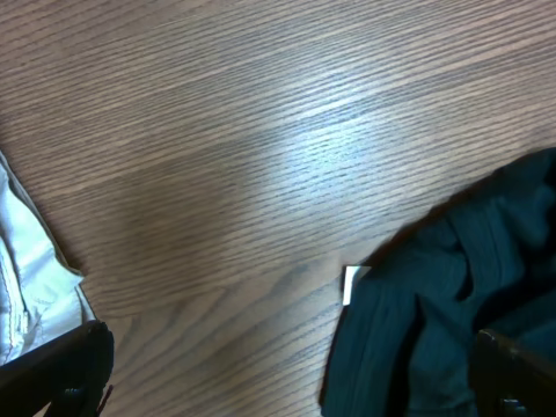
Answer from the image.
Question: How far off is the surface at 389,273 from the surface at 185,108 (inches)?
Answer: About 6.6 inches.

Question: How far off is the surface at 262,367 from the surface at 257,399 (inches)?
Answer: About 0.9 inches.

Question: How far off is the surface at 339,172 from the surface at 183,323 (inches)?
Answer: About 5.7 inches.

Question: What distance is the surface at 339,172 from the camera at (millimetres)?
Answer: About 247 millimetres.

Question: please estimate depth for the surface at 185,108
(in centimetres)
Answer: About 24.1 centimetres.

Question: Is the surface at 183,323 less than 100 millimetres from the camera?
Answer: No.

